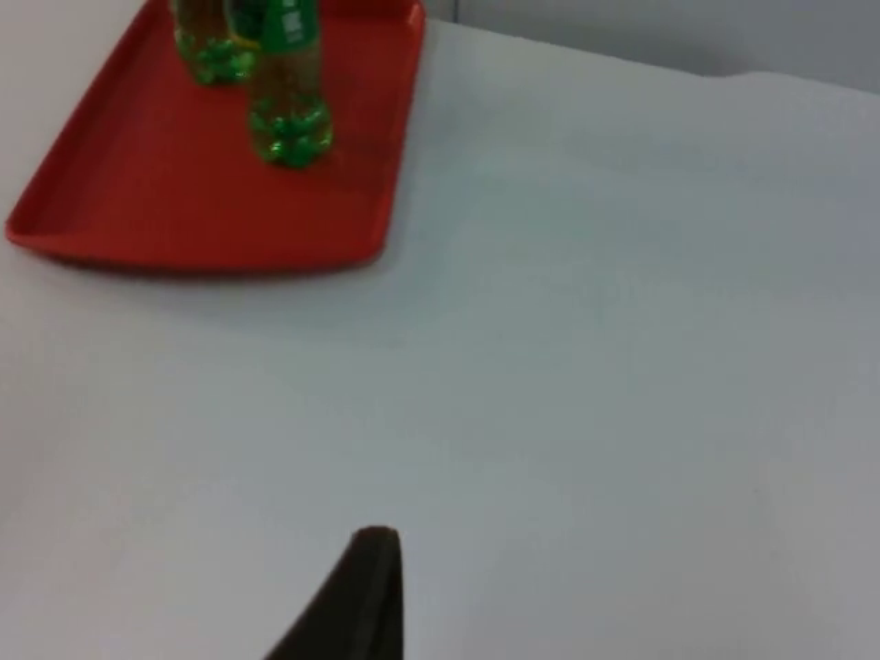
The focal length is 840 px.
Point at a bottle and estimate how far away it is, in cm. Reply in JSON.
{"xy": [292, 123], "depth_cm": 60.4}
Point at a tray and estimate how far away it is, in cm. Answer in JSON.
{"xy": [151, 179], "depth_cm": 62.2}
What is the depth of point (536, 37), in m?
0.776
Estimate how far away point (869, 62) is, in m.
0.674
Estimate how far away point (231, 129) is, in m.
0.661
